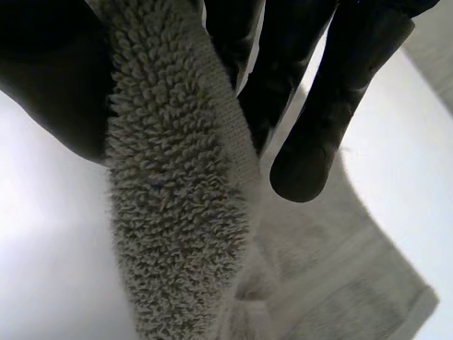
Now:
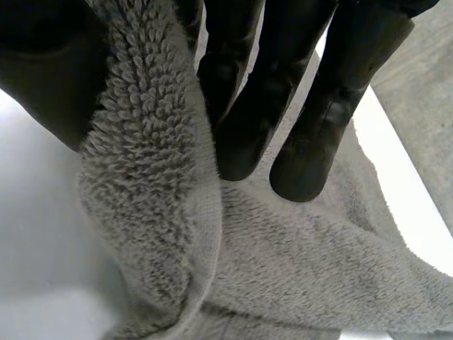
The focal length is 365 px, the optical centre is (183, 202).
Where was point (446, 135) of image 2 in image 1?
out of view
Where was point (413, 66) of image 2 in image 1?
out of view
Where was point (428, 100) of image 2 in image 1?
out of view
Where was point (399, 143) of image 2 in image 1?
out of view
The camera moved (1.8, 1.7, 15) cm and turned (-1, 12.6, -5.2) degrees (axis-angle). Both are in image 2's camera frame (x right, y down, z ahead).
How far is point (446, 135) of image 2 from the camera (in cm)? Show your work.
Same point in image 1: out of view, so can't triangulate
Depth: about 51.6 cm
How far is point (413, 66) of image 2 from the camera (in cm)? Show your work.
Same point in image 1: out of view, so can't triangulate
Depth: about 53.8 cm
